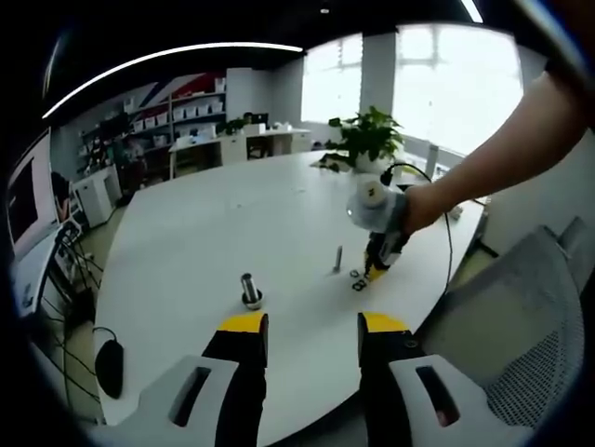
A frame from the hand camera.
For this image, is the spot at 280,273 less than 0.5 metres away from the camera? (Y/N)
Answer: Y
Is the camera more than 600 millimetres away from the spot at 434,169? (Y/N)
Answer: Y
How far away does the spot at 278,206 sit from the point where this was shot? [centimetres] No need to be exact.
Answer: 61
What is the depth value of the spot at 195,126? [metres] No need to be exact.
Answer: 3.81
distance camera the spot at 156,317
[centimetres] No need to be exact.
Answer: 24
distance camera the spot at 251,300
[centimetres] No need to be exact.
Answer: 29
